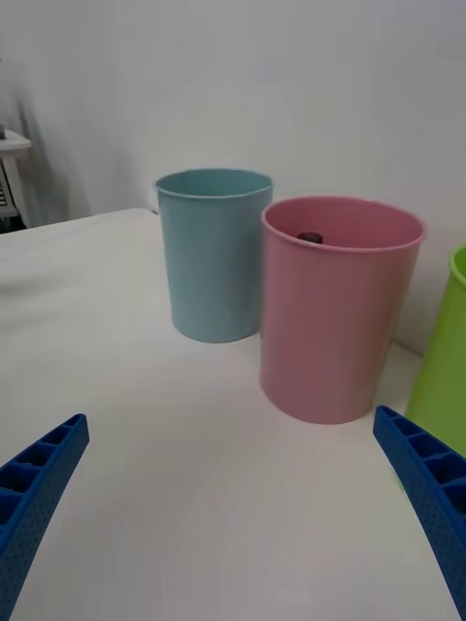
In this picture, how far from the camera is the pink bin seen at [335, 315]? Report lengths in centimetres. 36.0 centimetres
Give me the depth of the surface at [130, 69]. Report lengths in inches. 36.2 inches
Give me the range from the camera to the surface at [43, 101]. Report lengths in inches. 60.5 inches
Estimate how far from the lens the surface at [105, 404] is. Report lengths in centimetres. 46.9 centimetres
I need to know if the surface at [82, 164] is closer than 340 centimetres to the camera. yes
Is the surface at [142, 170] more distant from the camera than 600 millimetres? yes
